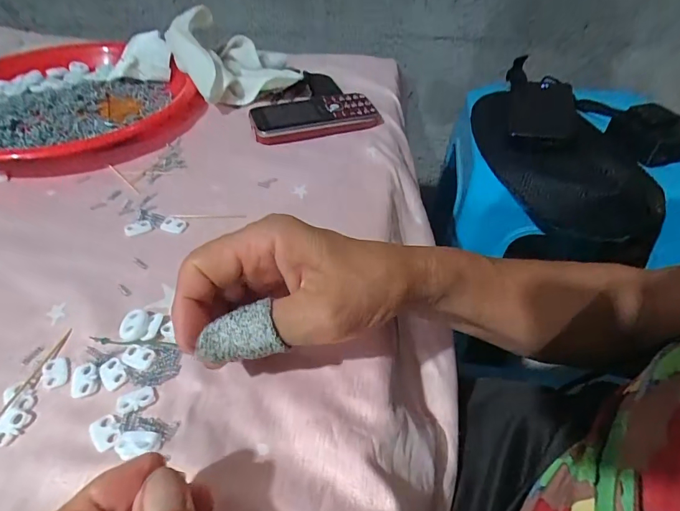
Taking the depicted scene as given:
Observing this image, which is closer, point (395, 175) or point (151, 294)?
point (151, 294)

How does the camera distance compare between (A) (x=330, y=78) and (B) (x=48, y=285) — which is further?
(A) (x=330, y=78)

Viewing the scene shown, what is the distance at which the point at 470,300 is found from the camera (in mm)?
254

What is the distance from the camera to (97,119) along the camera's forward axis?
1.338 feet

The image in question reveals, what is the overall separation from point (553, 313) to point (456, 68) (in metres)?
0.66

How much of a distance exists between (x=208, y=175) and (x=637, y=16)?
2.396 feet

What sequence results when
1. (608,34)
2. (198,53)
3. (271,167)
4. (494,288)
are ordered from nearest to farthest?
(494,288)
(271,167)
(198,53)
(608,34)

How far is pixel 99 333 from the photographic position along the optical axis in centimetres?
25.2

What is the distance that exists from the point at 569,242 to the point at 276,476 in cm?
42.3

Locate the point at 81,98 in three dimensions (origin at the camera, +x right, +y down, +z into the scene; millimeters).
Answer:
(-267, -162, 437)

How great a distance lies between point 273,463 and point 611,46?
2.738 ft

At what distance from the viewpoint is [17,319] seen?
26.2cm

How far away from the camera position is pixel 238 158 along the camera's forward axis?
373mm

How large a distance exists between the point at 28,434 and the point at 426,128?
82.7 centimetres

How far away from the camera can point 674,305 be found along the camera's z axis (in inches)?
11.24

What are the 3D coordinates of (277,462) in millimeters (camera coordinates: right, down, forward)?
(-30, 100, 204)

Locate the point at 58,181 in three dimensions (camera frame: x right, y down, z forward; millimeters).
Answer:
(-236, -62, 355)

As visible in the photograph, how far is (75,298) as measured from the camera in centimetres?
27.0

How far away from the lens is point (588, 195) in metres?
0.46

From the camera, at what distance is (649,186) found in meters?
0.45

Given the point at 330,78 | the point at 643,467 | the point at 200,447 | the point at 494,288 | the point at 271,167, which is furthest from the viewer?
the point at 330,78

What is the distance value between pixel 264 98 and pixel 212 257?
29.8 centimetres

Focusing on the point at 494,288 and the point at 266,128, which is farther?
the point at 266,128
